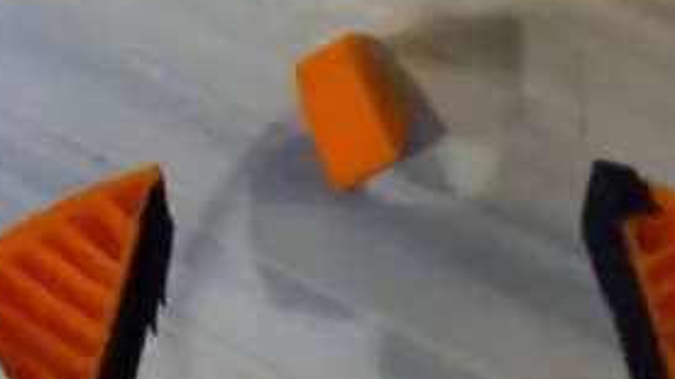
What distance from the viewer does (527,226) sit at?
328mm

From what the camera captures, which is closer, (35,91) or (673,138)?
(673,138)

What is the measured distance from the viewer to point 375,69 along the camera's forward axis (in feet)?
0.986

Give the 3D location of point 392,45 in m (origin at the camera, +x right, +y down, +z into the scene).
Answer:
(0.020, -0.052, 0.322)

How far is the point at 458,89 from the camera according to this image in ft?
1.056

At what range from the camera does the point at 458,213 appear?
13.00 inches

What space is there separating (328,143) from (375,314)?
0.111m

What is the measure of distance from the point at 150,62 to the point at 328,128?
11.1 centimetres

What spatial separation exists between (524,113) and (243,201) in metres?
0.109

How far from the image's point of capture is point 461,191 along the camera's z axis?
32.9 centimetres

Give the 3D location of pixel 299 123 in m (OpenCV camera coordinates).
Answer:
(-0.014, -0.025, 0.331)

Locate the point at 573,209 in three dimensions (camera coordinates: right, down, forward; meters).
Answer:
(0.086, 0.007, 0.325)

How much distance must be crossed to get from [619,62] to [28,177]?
0.225m

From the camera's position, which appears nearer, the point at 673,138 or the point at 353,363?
the point at 673,138

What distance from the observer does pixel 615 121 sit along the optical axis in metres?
0.317

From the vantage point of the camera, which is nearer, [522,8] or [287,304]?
[522,8]

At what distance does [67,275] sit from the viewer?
174mm

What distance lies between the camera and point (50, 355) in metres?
0.160

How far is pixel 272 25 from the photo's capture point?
32.6 cm

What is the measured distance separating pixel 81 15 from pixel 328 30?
9.3cm

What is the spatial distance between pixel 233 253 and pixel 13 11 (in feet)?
0.402
